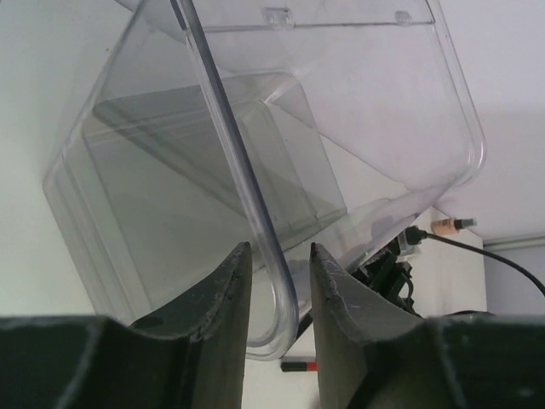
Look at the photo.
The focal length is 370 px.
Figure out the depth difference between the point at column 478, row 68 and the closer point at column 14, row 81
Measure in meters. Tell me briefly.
Looks like 0.092 m.
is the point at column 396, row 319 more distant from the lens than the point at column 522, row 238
No.
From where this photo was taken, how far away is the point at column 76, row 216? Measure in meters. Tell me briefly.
Looks like 0.351 m.
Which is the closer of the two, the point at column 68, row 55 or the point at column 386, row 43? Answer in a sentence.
The point at column 386, row 43 is nearer.
